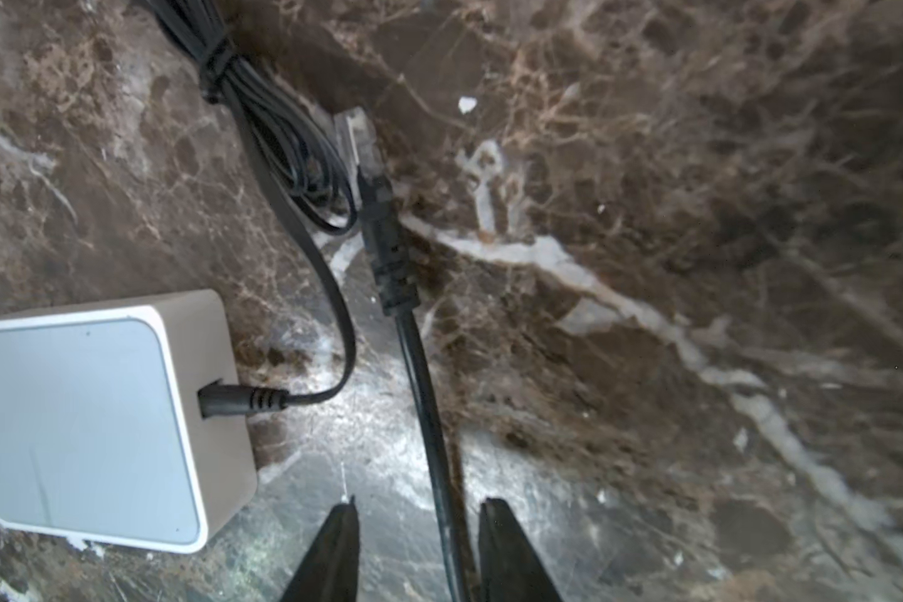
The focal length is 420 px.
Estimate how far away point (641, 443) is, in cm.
10.1
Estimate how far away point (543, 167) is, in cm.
9.8
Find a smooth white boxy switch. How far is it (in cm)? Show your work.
Position in the image: (100, 458)
Opposite edges: (77, 305), (123, 544)
Size in the image = sqrt((123 - 77)^2 + (544 - 305)^2) = 243 px
Real size ≈ 7.0 cm
Depth = focal length * real size / size in the image = 420 * 7.0 / 243 = 12.1 cm
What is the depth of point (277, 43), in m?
0.112
